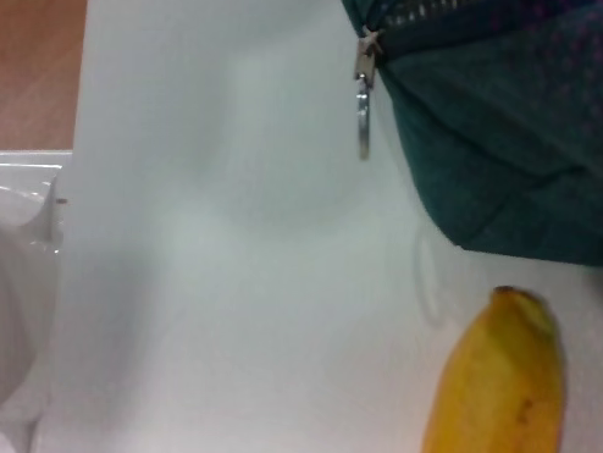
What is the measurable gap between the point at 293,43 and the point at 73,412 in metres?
0.155

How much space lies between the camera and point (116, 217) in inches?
10.70

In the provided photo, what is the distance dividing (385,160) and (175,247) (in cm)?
8.2

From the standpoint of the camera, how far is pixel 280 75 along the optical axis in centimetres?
27.6

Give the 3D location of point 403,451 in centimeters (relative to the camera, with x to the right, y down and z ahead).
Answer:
(3.4, 7.5, 24.9)

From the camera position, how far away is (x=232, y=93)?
0.276m

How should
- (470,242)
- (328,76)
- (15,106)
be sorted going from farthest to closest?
(15,106) > (328,76) > (470,242)

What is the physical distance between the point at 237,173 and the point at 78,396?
9.6cm

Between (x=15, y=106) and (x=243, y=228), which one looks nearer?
(x=243, y=228)

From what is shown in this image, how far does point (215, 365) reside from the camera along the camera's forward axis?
259 mm

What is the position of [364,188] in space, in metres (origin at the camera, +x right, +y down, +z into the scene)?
(0.023, -0.014, 0.265)

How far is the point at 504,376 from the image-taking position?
230mm

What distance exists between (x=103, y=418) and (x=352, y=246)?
105mm

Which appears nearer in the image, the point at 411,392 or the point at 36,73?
the point at 411,392

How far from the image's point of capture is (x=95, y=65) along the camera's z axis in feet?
0.926

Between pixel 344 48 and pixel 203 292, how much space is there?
10.4cm

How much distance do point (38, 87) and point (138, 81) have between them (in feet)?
3.423

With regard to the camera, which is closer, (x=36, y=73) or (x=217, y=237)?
(x=217, y=237)

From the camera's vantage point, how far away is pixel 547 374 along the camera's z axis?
0.234 metres

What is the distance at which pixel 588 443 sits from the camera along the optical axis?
24.4 centimetres

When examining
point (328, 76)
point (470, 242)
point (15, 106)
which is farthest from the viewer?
point (15, 106)

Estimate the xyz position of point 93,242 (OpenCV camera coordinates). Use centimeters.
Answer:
(-7.6, 0.6, 27.1)

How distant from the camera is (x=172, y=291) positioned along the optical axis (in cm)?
26.5
